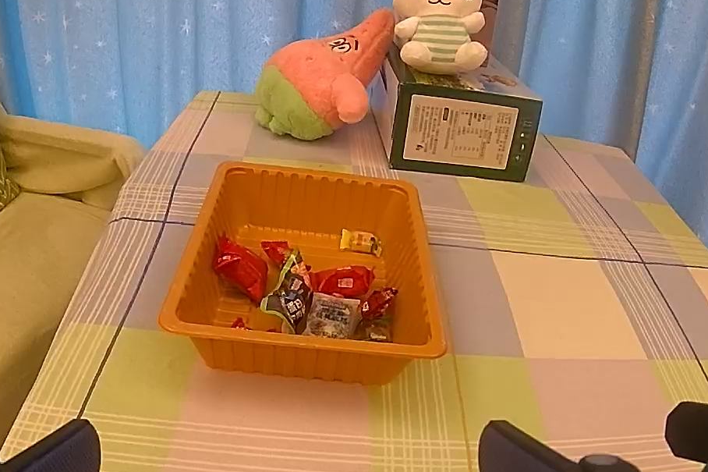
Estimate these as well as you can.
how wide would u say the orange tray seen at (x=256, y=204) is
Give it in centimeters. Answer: 21.3 cm
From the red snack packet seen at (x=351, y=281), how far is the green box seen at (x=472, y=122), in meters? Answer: 0.350 m
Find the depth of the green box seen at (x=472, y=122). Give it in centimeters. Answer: 74.1 cm
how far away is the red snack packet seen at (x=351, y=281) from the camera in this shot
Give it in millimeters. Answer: 538 mm
